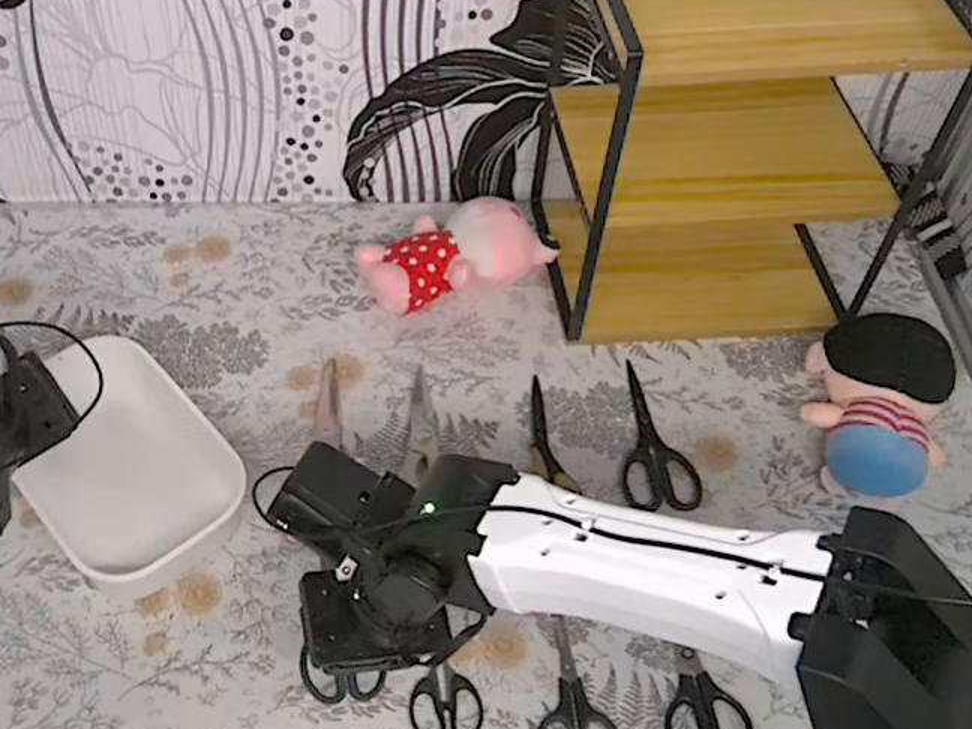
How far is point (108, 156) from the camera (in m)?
1.23
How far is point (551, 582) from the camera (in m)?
0.57
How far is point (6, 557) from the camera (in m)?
0.97
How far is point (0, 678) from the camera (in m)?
0.90
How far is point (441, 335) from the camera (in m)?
1.13
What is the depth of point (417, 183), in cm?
125.7
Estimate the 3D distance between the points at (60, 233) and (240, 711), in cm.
58.3
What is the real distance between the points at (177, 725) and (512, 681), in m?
0.27
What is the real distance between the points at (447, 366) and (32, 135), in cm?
51.8
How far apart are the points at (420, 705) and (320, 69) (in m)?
0.63
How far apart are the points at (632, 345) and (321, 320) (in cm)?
31.9
